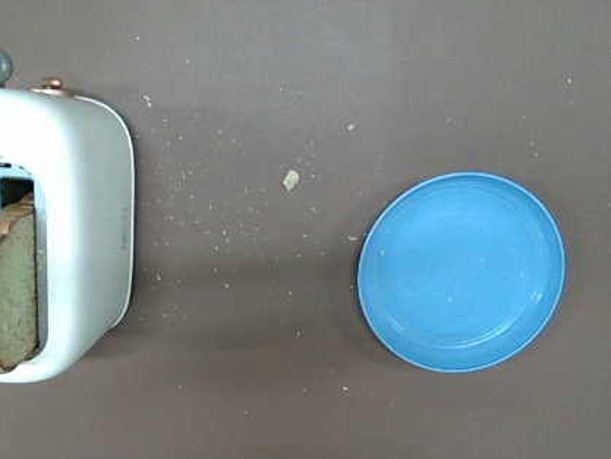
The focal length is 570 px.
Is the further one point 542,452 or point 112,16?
point 542,452

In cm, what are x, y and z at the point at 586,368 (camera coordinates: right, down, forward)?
(29.2, 14.6, 60.2)

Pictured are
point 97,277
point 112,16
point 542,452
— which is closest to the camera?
point 97,277

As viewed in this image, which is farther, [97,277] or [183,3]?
[183,3]

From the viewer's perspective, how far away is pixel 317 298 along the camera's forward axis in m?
0.580

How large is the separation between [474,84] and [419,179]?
3.90 inches

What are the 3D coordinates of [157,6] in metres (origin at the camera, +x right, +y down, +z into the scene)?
(-0.137, -0.205, 0.530)

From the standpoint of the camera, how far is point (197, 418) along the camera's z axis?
1.952 feet

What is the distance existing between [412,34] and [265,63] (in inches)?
5.39

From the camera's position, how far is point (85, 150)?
42.1cm

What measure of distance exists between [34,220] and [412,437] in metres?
0.441

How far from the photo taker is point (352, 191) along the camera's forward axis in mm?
564

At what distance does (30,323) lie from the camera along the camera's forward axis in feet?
1.309

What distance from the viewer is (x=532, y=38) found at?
0.549m

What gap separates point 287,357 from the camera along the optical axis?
0.588 metres

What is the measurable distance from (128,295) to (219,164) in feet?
0.515

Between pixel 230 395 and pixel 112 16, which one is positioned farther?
pixel 230 395

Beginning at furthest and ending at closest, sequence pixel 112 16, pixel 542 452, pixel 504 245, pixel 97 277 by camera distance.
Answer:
pixel 542 452 > pixel 504 245 > pixel 112 16 > pixel 97 277

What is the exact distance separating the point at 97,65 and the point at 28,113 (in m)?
0.165

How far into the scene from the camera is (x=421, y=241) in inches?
22.44

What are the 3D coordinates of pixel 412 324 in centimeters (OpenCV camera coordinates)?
(10.8, 9.7, 58.2)

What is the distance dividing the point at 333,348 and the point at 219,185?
204 millimetres

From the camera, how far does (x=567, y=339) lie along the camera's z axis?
1.957ft
